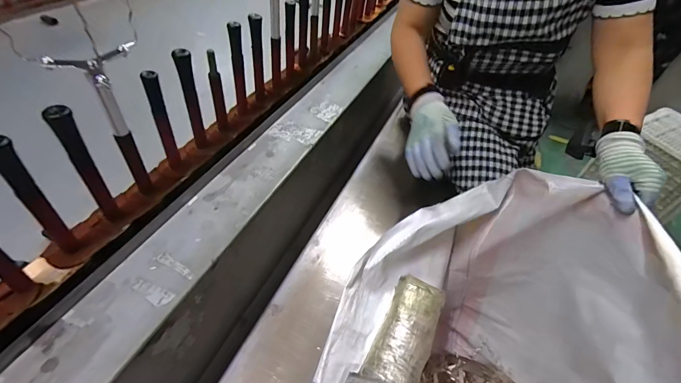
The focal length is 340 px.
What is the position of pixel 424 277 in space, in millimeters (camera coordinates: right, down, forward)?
(153, 156, 617)

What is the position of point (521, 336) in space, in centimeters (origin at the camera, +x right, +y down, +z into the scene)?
(41.1, 32.8, 76.5)

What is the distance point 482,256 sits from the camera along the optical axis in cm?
66.1

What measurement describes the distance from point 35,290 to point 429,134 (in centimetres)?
56.3

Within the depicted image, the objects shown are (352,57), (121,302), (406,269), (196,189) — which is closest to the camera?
(121,302)

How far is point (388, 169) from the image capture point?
0.800 m

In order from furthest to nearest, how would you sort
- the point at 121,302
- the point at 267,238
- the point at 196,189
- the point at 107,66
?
the point at 267,238 > the point at 196,189 > the point at 121,302 > the point at 107,66

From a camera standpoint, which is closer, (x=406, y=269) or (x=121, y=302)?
(x=121, y=302)

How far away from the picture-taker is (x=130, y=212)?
16.26 inches

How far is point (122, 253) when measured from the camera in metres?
0.396

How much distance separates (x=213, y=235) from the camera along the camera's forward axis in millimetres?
430

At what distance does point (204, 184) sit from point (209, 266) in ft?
0.440

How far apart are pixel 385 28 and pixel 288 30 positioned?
39.4 cm

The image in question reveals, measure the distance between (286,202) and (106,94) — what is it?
27.9 cm

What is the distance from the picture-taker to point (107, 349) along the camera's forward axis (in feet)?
1.091

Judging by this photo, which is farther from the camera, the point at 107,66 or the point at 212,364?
the point at 212,364

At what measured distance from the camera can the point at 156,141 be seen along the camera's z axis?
444 mm

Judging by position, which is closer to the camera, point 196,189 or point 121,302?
point 121,302

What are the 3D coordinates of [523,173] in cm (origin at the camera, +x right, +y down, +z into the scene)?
(32.4, -3.3, 59.6)

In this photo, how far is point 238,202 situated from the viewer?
47.3 cm

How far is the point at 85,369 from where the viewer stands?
0.321 metres

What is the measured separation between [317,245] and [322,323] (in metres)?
0.145

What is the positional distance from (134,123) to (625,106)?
2.440 ft
